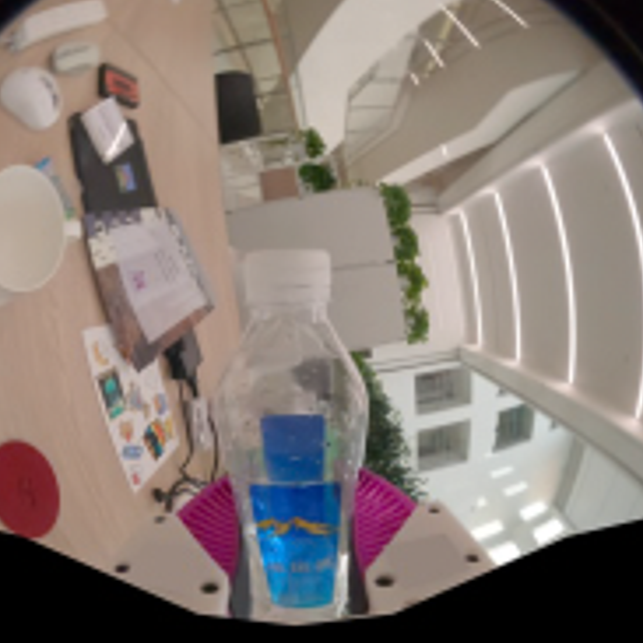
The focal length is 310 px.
<question>depth of point x=79, y=279
Answer in a sentence.</question>
<answer>The camera sees point x=79, y=279 at a depth of 0.26 m.</answer>
<question>Point x=86, y=310 is how far from the camera? Answer in a sentence.</question>
<answer>Relative to the camera, point x=86, y=310 sits at a depth of 0.27 m.</answer>
<question>Looking at this photo, what's the depth of point x=416, y=317? Answer in a sentence.</question>
<answer>Measured from the camera, point x=416, y=317 is 3.07 m away.</answer>
<question>Find the depth of point x=216, y=138. Answer in a sentence.</question>
<answer>The distance between the camera and point x=216, y=138 comes out to 0.90 m.</answer>
<question>Tell me the distance between point x=86, y=310 and point x=79, y=279. Answer in a sentence.</question>
<answer>The straight-line distance between point x=86, y=310 and point x=79, y=279 is 0.04 m.</answer>
